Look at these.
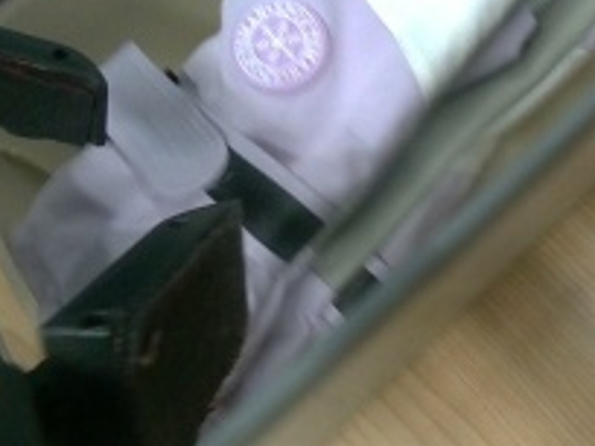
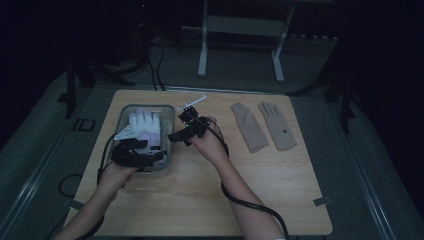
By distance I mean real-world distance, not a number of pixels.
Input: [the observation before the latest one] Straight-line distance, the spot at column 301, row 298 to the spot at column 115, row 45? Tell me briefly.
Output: Looks like 15.0cm.
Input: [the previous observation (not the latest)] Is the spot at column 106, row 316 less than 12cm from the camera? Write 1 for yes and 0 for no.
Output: 1
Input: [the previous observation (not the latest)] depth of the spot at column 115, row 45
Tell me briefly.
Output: 28.1cm from the camera.
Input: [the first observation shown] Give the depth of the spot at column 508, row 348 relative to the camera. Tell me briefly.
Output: Depth: 21.3cm.
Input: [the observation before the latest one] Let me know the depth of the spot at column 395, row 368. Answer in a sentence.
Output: That's 21.1cm.
